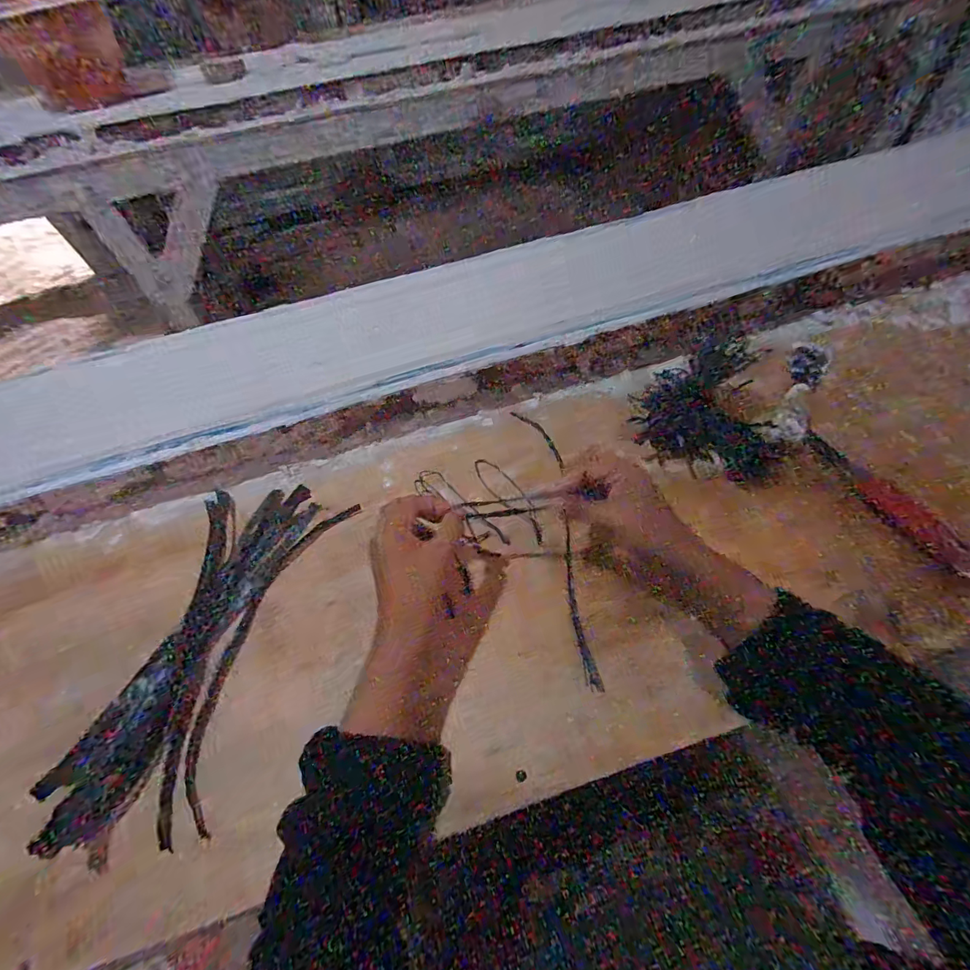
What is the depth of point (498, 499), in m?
0.475
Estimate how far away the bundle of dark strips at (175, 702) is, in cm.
41.1
